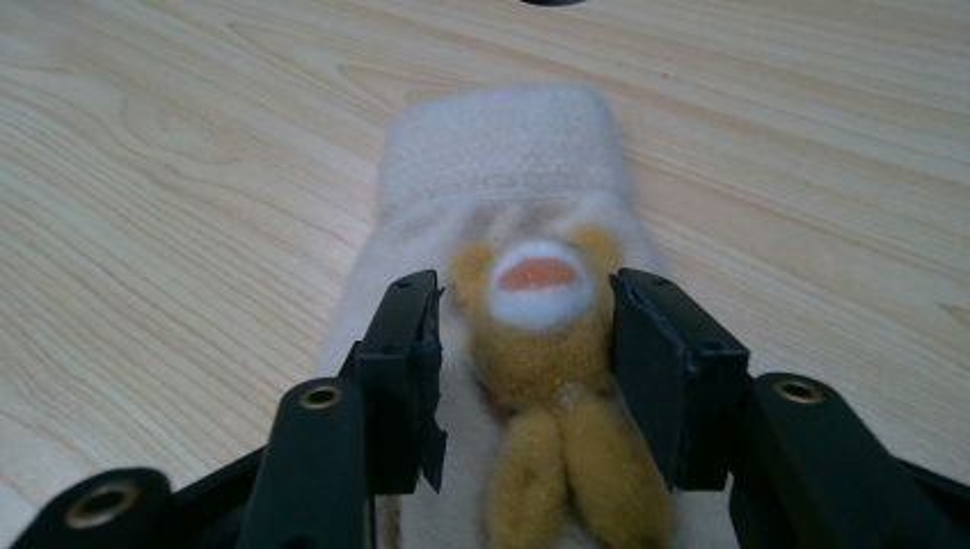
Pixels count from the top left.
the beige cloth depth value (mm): 152
